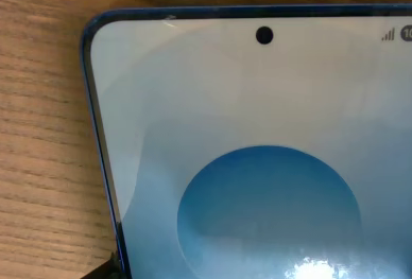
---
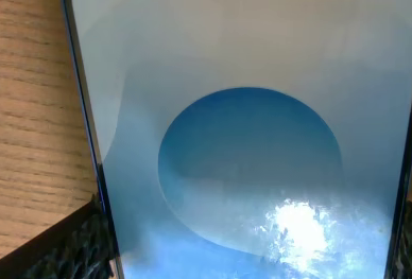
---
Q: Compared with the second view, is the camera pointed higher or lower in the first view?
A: higher
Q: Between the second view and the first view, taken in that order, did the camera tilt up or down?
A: up
